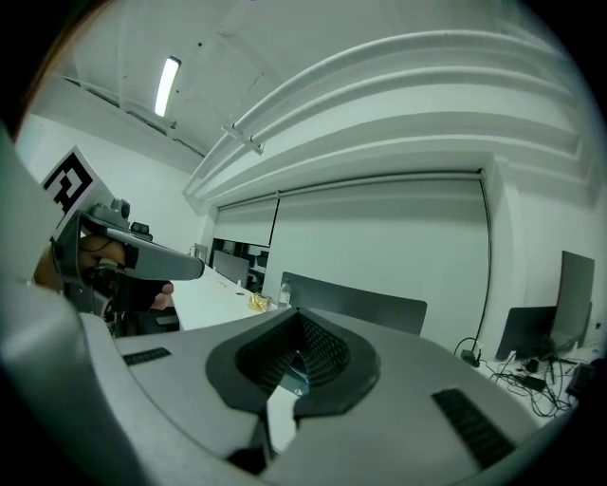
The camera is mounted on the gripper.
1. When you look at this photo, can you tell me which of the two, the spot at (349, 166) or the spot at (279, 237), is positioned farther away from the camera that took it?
The spot at (279, 237).
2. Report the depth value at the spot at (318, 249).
1145 mm.
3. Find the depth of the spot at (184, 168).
2455 mm.
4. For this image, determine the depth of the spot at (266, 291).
1389 mm.
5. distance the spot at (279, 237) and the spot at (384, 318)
1136 mm.
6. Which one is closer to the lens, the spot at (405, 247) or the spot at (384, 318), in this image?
The spot at (384, 318).
